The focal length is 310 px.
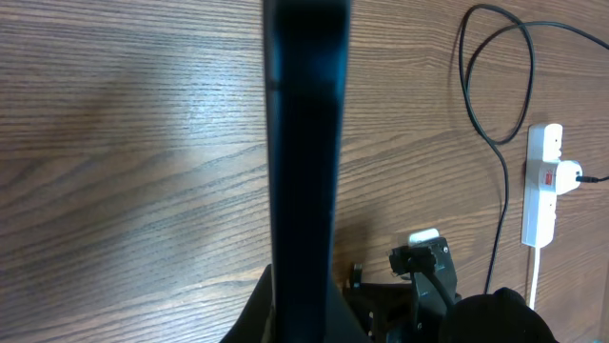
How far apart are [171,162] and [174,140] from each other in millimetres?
18

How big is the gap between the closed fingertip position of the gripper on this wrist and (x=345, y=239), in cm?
26.3

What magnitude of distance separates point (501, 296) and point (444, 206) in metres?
0.25

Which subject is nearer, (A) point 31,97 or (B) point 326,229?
(B) point 326,229

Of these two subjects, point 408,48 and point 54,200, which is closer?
point 54,200

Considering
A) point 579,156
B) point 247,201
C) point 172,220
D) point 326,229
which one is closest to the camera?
point 326,229

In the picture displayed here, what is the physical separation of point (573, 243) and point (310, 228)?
32.14 inches

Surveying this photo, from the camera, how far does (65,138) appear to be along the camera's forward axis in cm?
21.9

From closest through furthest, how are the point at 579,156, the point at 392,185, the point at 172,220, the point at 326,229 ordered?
the point at 326,229
the point at 172,220
the point at 392,185
the point at 579,156

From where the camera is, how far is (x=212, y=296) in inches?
11.24

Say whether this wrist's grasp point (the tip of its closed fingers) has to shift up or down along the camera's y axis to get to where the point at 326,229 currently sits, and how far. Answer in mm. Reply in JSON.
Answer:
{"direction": "up", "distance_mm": 24}

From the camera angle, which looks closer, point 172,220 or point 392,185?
point 172,220

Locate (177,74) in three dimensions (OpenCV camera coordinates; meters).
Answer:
(-0.103, -0.079, 0.249)

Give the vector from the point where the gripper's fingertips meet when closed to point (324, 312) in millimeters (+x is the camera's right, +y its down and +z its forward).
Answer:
(5, -6, -35)

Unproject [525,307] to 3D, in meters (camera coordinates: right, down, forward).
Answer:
(0.127, 0.078, 0.176)

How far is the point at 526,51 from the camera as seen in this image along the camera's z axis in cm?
47.0

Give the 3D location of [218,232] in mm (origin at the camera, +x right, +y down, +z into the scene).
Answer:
(-79, 54, 281)

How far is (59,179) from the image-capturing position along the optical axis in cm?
22.1

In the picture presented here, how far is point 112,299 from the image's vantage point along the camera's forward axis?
24.7 cm

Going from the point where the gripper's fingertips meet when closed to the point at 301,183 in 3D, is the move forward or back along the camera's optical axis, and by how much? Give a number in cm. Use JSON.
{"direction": "back", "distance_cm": 4.8}

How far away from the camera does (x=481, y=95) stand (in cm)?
43.3

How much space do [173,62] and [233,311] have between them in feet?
0.76

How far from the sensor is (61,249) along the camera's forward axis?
227mm

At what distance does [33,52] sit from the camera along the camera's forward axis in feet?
0.68

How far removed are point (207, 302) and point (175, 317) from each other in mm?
29

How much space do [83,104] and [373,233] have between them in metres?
0.31

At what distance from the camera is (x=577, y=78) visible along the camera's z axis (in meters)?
0.55
